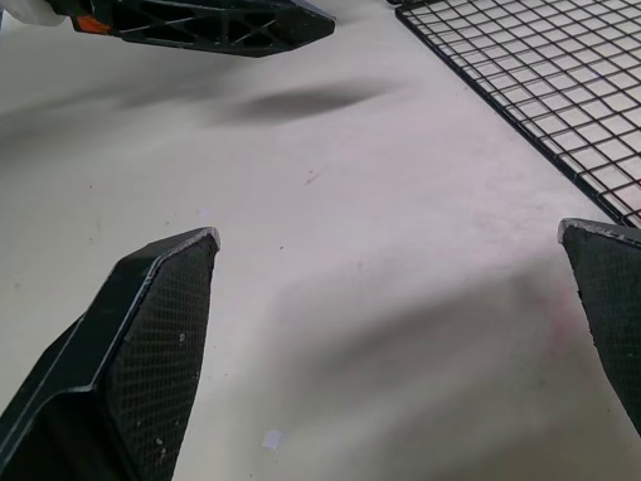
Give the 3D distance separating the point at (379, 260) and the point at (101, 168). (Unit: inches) Straight line: 5.3 in.
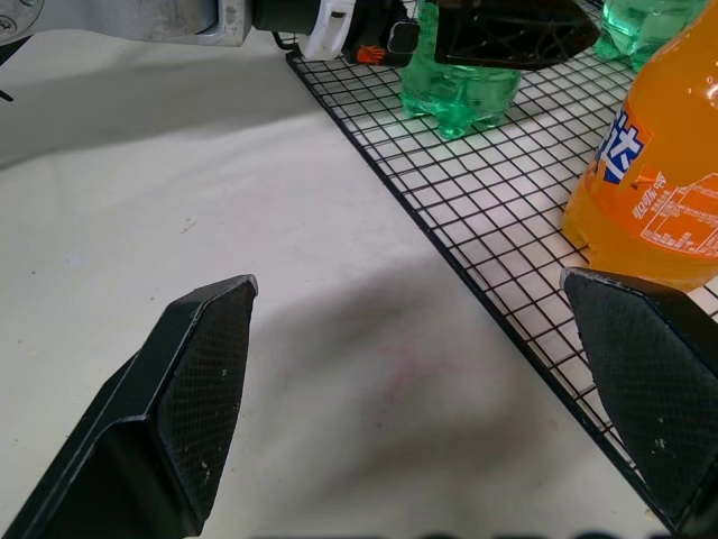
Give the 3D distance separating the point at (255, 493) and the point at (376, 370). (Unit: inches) Straight line: 2.1 in.
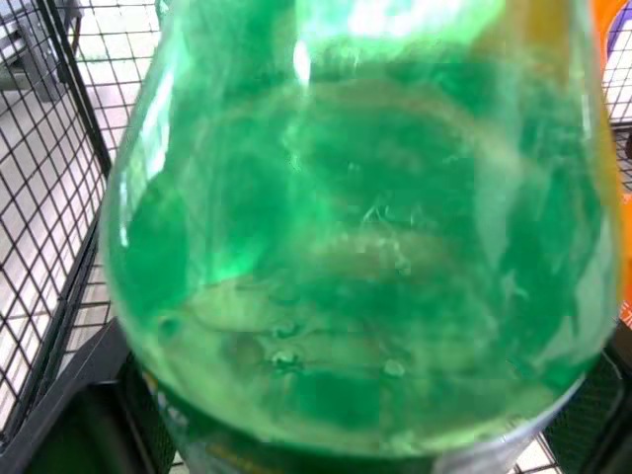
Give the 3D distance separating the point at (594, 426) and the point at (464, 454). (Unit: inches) Straight line: 1.2 in.
